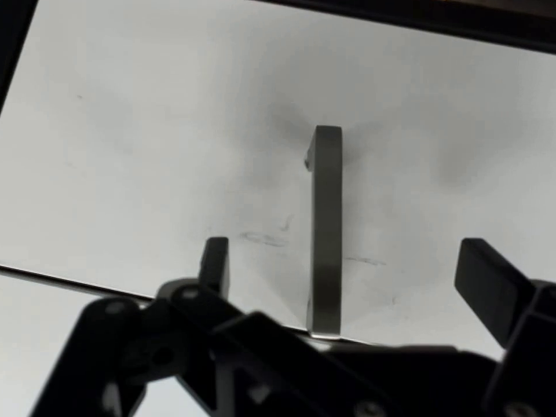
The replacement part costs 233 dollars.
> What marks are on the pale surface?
It has a few faint, dark scuffs and scratches.
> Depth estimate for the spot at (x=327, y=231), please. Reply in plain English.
Roughly 0.180 meters from the viewpoint.
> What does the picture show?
A dark gripper is open around an upright grey bar on a scuffed, pale surface.
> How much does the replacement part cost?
233 dollars.
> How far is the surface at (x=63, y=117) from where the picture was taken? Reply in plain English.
I'd say 0.215 meters.
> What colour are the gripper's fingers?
Black or very dark grey.
